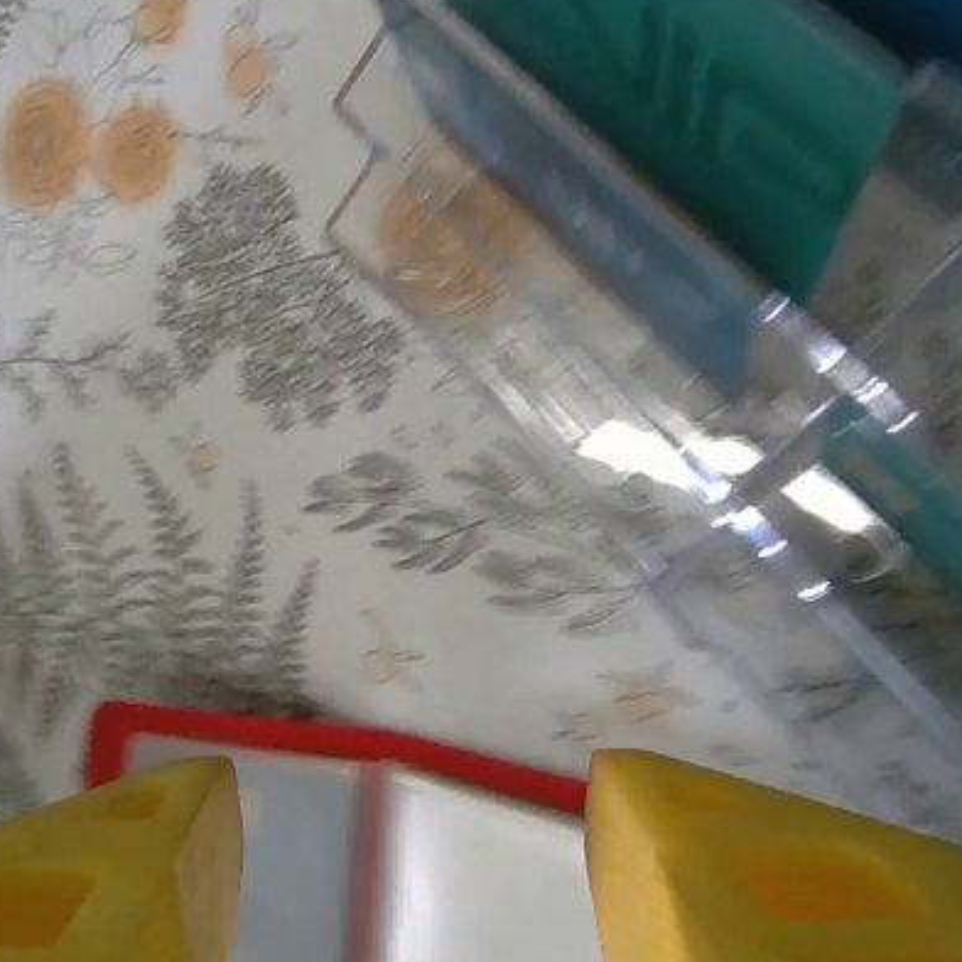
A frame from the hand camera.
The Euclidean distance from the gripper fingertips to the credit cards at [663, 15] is 9.3 cm.
